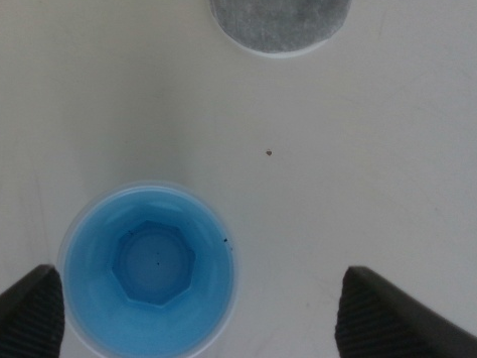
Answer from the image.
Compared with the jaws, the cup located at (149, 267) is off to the left.
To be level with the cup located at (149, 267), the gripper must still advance 0.113 m.
